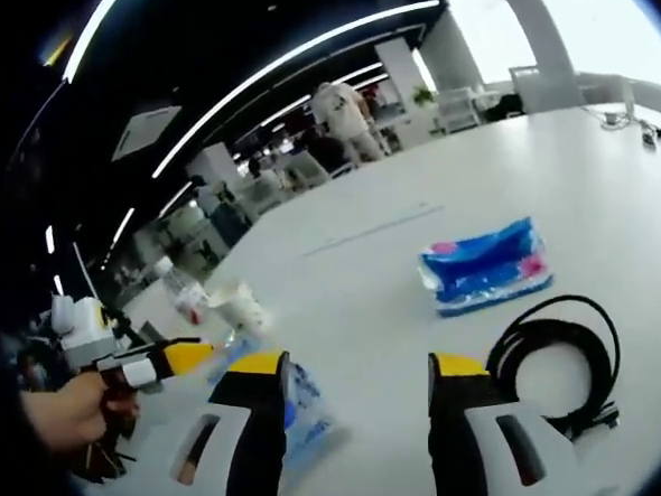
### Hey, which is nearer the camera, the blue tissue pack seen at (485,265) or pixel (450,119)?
Pretty sure it's the blue tissue pack seen at (485,265).

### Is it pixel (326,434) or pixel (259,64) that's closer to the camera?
Pixel (326,434) is closer to the camera.

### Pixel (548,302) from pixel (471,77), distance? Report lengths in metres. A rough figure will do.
Looks like 4.7 meters.

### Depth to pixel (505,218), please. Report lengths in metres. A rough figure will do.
About 0.3 meters from the camera.

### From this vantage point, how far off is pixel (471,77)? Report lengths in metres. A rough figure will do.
The depth is 2.9 meters.

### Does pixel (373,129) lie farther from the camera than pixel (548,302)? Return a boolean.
True

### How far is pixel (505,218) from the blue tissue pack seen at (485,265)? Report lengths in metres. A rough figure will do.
Just about 0.1 meters.

